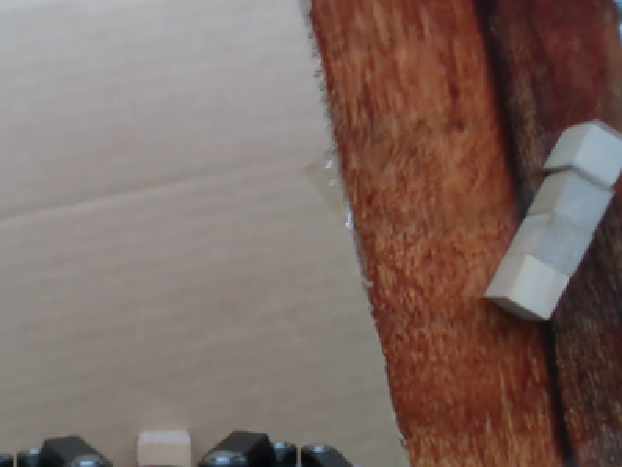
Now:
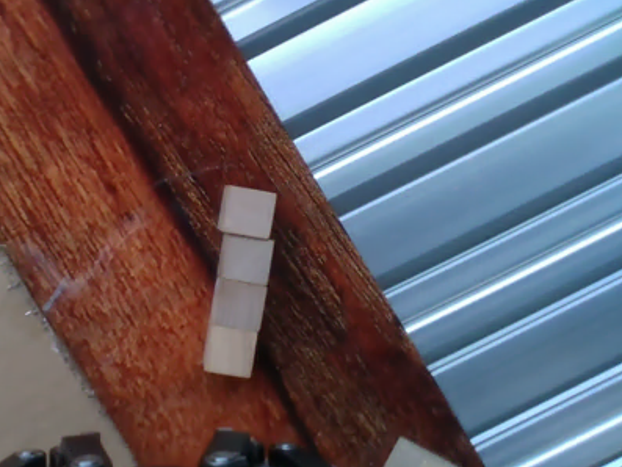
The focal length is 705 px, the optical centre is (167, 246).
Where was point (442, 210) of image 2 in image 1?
out of view
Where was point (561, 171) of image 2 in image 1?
out of view
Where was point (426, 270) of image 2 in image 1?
out of view
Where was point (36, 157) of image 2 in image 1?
[392, 34]
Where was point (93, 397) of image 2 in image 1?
[367, 289]
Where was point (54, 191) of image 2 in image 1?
[396, 75]
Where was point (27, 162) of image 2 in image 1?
[381, 36]
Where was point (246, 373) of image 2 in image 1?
[546, 315]
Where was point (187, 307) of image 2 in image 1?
[484, 237]
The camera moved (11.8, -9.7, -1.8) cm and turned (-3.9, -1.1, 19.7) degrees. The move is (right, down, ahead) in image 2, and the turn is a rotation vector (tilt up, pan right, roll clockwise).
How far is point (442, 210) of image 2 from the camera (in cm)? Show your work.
Match in image 1: out of view, so can't triangulate
Depth ≈ 31.4 cm
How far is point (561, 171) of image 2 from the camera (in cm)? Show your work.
Match in image 1: out of view, so can't triangulate
Depth ≈ 31.4 cm
